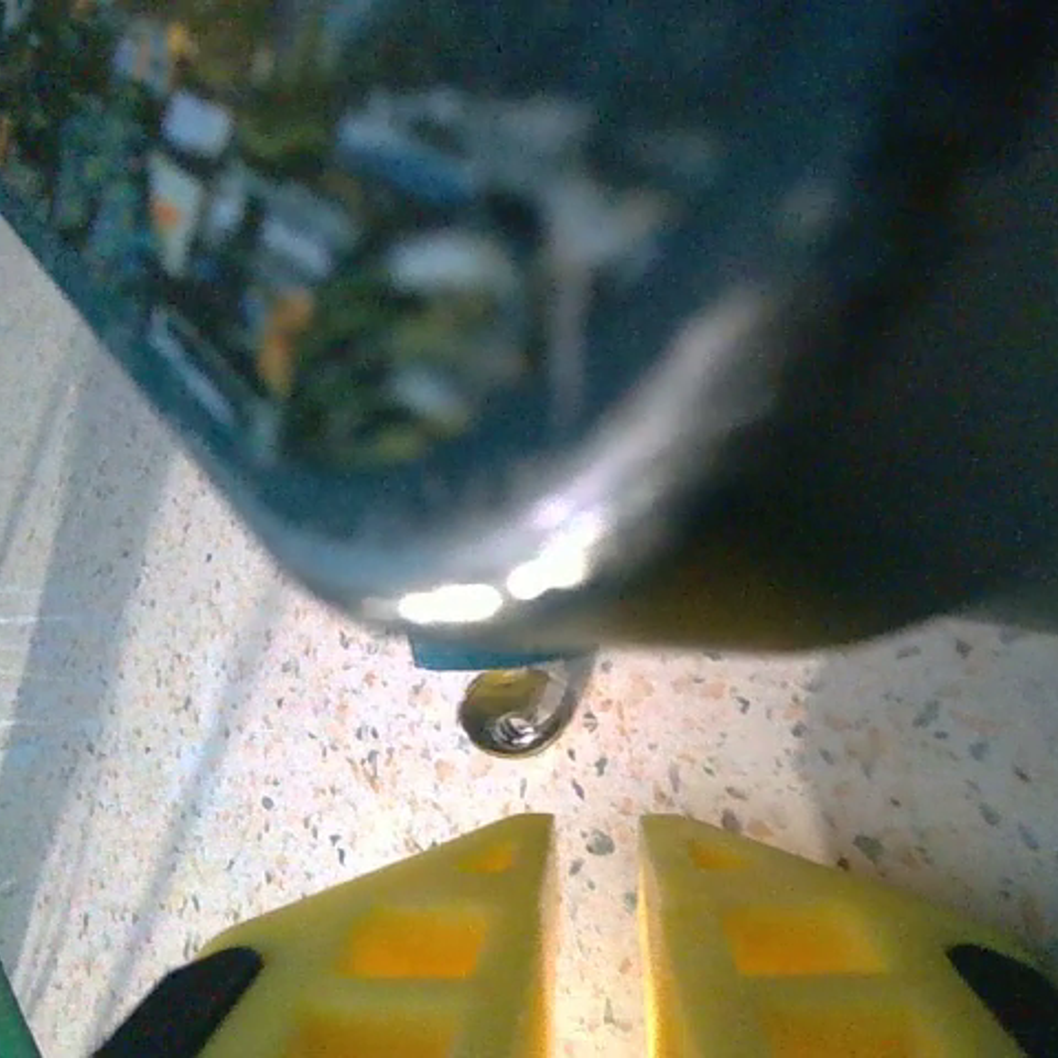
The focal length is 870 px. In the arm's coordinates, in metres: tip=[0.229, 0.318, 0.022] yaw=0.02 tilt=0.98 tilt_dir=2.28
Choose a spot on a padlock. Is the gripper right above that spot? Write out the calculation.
Padlock: pixel (516, 710)
Spot straight below the gripper: (676, 847)
Error right in the image ≈ -0.027 m
Error up in the image ≈ 0.018 m
Image right, in the arm's axes = (cos(yaw), sin(yaw)) = (cos(0.02), sin(0.02)) = (1.000, 0.020)
Image up, in the arm's axes = (-sin(yaw), cos(yaw)) = (-0.020, 1.000)
Move = error right * image right + error up * image up = -0.027 * (1.000, 0.020) + 0.018 * (-0.020, 1.000) = (-0.027, 0.017) m
Target = tip + move = (0.229, 0.318) + (-0.027, 0.017) = (0.202, 0.335) m
Distance to move = sqrt((-0.027)^2 + 0.017^2) = 0.032 m
Lined up (within 0.02 m)? 0.032 >= 0.02, so no
